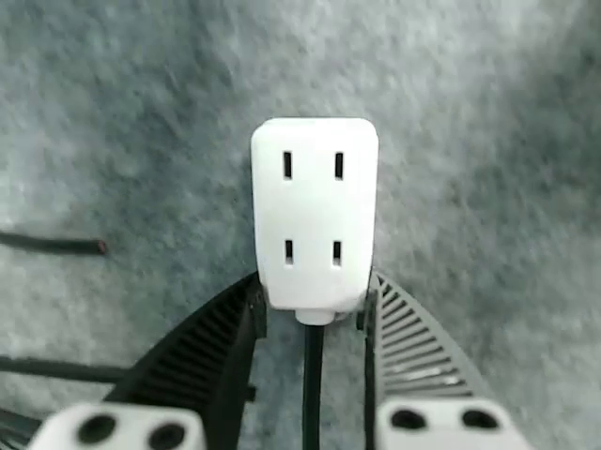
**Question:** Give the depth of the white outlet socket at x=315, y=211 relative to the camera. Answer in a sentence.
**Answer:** Seen from the camera, the white outlet socket at x=315, y=211 lies at a depth of 10.8 cm.

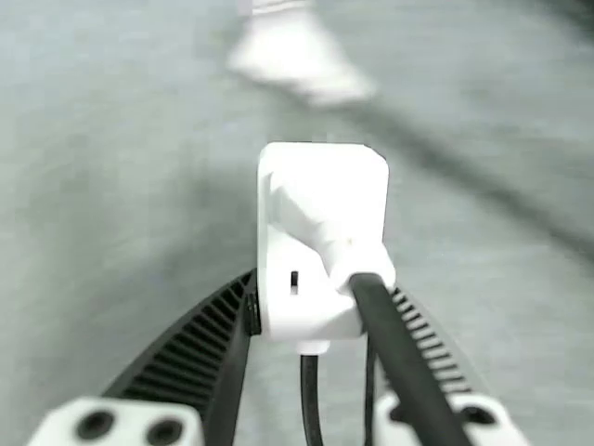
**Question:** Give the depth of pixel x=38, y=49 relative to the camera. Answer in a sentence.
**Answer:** Seen from the camera, pixel x=38, y=49 lies at a depth of 20.0 cm.

